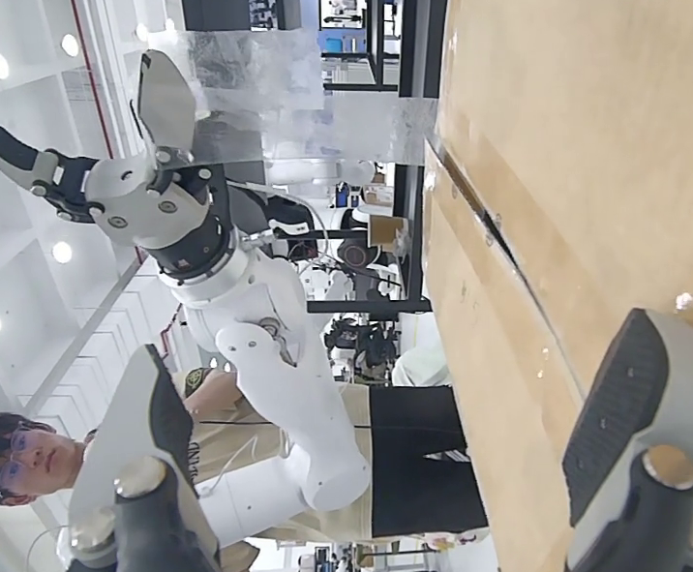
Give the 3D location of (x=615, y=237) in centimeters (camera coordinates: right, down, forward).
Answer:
(6.7, -1.1, 11.0)

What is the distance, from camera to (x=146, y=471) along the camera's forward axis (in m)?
0.083

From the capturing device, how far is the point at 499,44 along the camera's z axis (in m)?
0.183

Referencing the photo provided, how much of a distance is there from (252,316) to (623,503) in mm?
398

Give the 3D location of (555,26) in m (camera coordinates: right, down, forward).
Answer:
(0.063, -0.080, 0.136)

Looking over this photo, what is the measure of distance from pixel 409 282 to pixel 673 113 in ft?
2.618

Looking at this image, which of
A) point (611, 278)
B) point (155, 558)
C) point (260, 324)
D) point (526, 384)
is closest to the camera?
point (155, 558)

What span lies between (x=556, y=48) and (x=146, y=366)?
0.473 ft

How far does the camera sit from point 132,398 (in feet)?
0.336

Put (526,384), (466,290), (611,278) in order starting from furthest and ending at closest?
(466,290), (526,384), (611,278)

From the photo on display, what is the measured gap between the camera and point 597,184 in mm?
118

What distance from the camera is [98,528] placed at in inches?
3.12

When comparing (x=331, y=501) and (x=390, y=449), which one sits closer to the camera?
(x=331, y=501)

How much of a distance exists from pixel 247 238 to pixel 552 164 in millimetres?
309

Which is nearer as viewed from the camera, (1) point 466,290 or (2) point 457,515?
(1) point 466,290

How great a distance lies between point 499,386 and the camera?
0.634ft

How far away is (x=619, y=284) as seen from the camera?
109 mm

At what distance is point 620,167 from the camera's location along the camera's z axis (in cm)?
10.6

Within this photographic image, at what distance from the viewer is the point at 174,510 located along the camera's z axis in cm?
7.8

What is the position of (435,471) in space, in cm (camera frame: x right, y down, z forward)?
(16.7, 37.1, 88.3)

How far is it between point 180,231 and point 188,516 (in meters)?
0.301

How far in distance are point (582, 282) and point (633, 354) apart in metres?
0.046

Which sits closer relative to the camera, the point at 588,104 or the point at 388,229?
the point at 588,104
